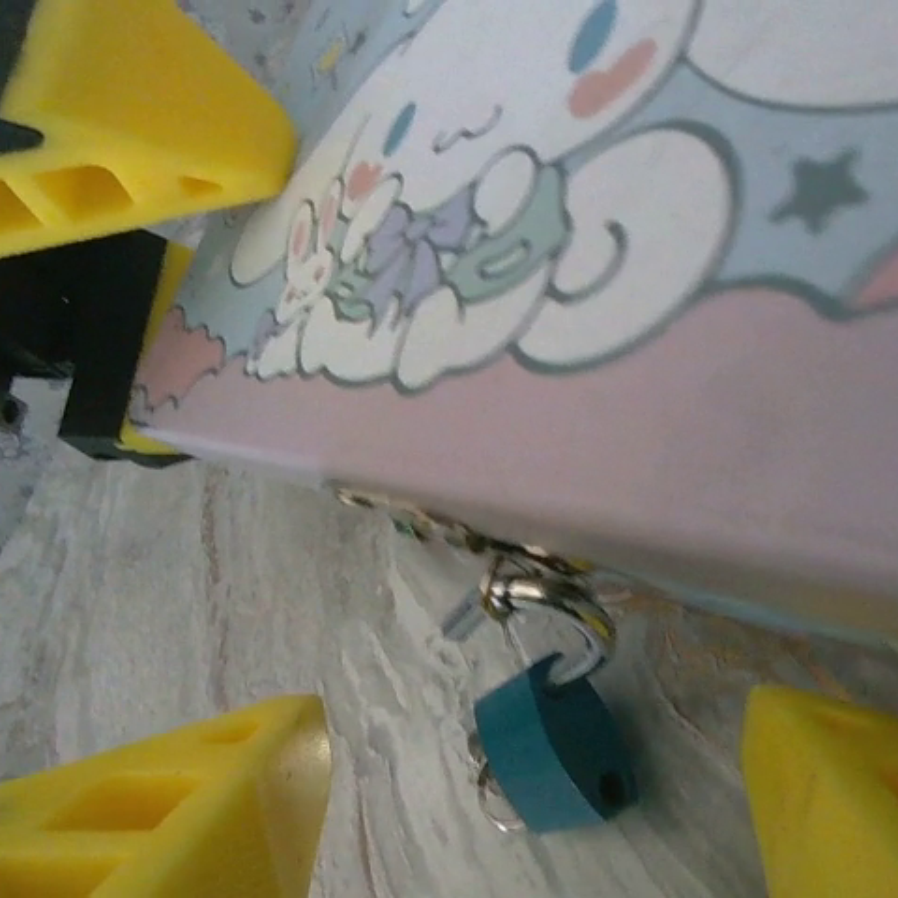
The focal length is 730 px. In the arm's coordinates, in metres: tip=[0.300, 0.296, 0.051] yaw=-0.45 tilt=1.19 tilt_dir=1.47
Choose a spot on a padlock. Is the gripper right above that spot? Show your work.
Padlock: pixel (541, 734)
Going straight down, the gripper lands at: (679, 764)
Offset right in the image: about -0.010 m
Offset up in the image: about 0.003 m
Image right, in the arm's axes = (cos(yaw), sin(yaw)) = (cos(-0.45), sin(-0.45)) = (0.900, -0.435)
Image up, in the arm's axes = (-sin(yaw), cos(yaw)) = (0.435, 0.900)
Move = offset right * image right + offset up * image up = -0.010 * (0.900, -0.435) + 0.003 * (0.435, 0.900) = (-0.008, 0.007) m
New position = tip + move = (0.300, 0.296) + (-0.008, 0.007) = (0.292, 0.303) m
Length of the move = sqrt((-0.008)^2 + 0.007^2) = 0.011 m
Lined up (within 0.02 m)? 0.011 < 0.02, so yes
